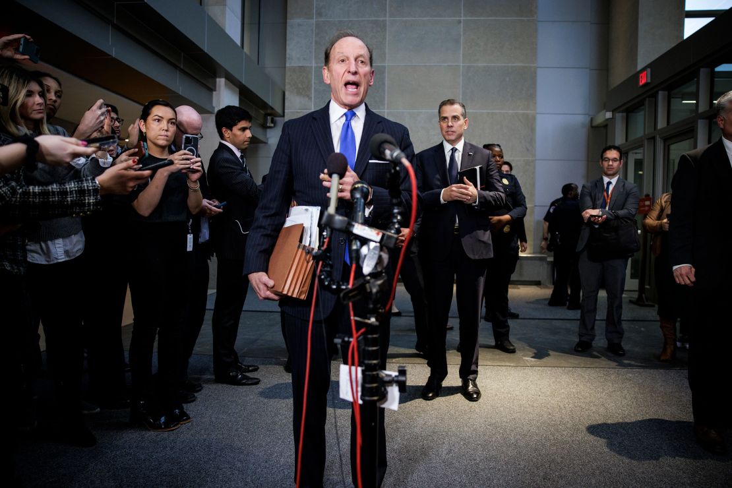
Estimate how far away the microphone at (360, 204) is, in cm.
131.2
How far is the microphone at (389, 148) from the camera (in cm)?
129.2
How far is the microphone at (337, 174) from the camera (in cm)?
129.0
